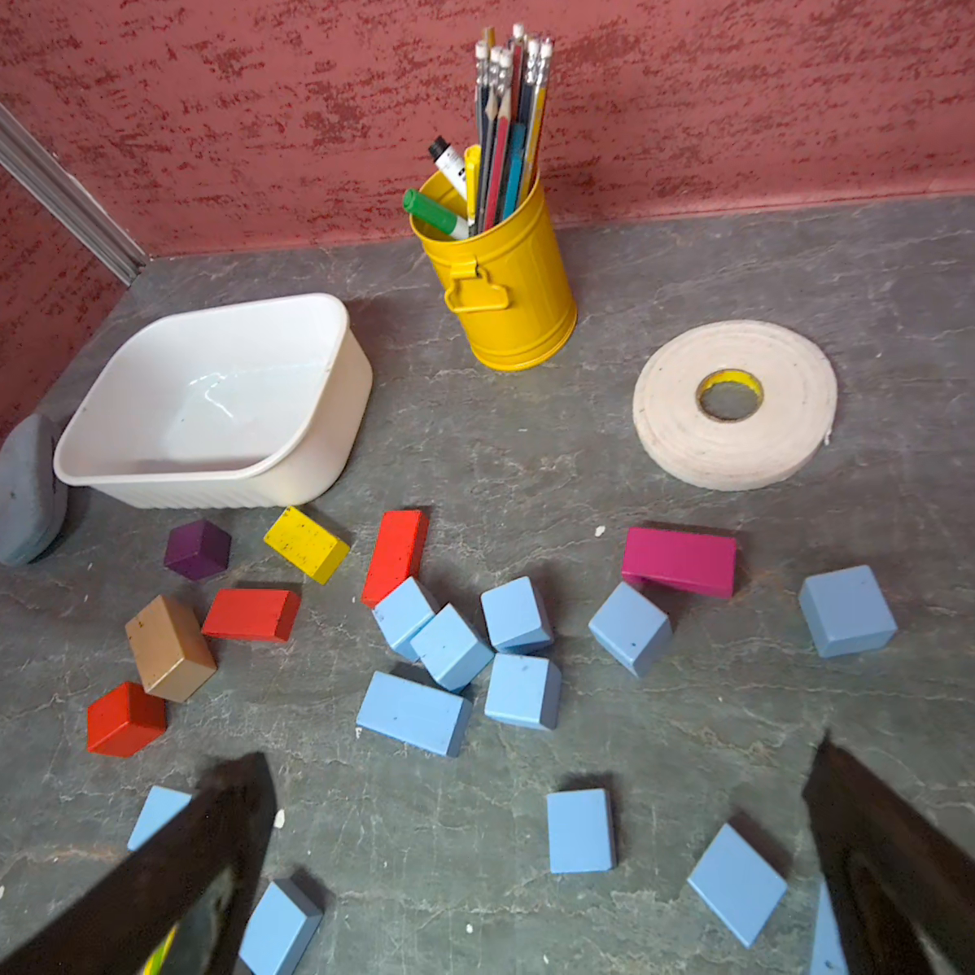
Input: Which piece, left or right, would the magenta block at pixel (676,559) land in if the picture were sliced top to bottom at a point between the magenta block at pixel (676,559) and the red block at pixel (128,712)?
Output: Right.
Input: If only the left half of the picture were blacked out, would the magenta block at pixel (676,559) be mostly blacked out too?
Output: No.
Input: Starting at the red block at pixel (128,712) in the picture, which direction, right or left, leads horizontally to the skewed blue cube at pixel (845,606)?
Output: Right.
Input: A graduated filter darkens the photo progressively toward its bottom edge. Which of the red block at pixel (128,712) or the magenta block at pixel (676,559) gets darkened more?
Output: The red block.
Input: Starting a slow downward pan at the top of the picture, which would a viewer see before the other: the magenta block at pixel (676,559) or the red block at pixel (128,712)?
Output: The magenta block.
